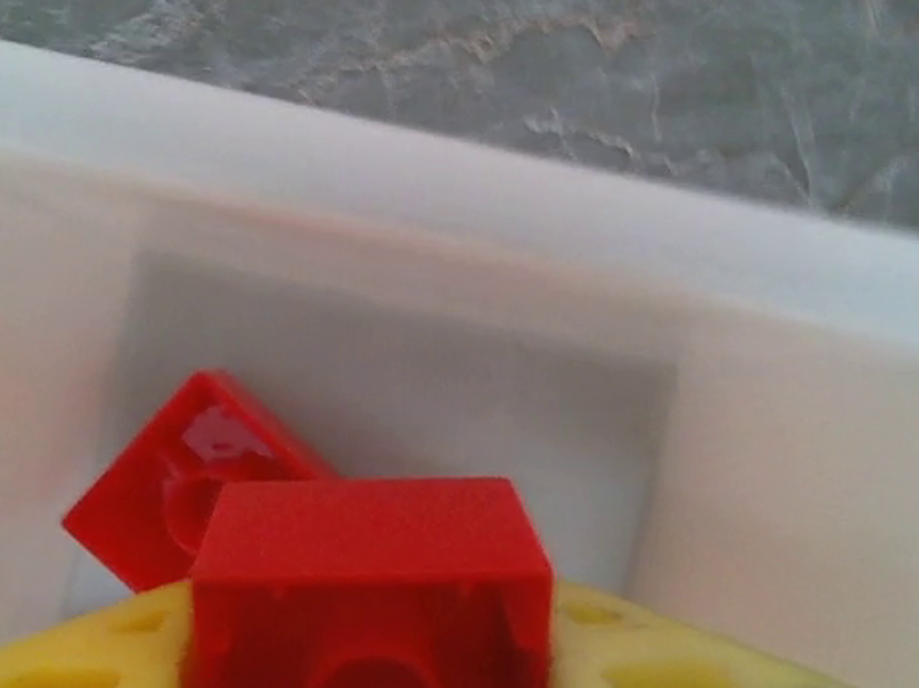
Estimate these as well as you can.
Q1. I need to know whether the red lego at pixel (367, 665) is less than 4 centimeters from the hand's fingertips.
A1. yes

